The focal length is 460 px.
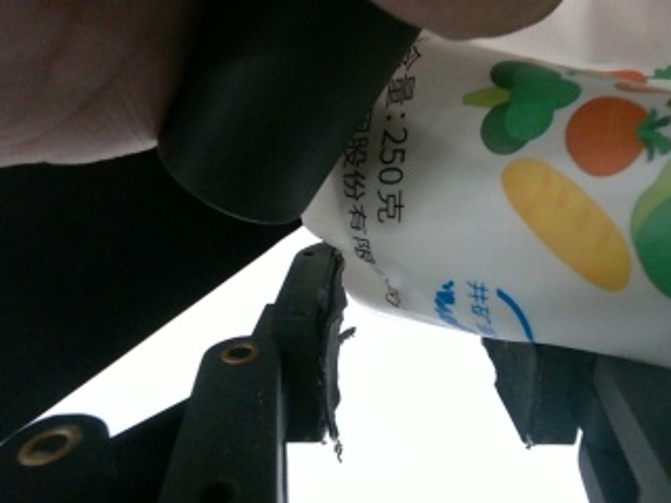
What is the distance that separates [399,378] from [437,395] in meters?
0.030

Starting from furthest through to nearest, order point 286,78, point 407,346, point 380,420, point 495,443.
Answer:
1. point 407,346
2. point 380,420
3. point 495,443
4. point 286,78

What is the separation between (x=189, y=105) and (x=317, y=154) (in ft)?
0.076

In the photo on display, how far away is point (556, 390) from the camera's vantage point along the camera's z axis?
0.074 meters

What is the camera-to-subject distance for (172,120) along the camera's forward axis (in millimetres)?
84

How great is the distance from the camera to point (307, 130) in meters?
0.079

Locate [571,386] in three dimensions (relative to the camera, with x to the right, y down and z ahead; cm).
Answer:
(4.0, 2.3, 7.3)

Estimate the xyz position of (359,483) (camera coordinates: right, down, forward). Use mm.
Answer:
(12, 113, 222)

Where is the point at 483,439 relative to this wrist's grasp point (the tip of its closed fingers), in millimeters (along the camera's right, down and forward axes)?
(55, 86, 108)

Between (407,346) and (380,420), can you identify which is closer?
(380,420)

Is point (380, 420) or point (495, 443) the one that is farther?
point (380, 420)

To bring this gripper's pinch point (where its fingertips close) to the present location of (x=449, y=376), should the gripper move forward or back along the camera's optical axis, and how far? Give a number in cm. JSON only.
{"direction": "forward", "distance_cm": 15.2}

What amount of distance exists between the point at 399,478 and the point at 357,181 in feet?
0.607

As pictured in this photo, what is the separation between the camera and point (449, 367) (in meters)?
0.269

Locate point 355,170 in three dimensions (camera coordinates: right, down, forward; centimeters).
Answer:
(0.4, -1.4, 8.0)

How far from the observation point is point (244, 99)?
0.075 meters

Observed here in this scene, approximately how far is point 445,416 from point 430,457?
26 mm

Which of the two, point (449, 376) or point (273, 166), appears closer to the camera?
point (273, 166)

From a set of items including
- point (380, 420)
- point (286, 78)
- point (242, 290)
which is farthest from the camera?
point (242, 290)

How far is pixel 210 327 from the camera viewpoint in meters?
0.429

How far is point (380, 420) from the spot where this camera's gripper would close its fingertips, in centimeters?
16.5

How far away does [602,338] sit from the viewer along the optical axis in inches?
2.56

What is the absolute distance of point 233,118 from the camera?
0.255ft

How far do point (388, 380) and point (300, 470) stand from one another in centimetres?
7.3

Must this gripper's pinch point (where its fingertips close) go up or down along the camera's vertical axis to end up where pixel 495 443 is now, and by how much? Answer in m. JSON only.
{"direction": "down", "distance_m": 0.087}

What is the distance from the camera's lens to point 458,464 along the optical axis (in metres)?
0.212

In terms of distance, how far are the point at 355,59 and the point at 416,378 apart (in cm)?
23.1
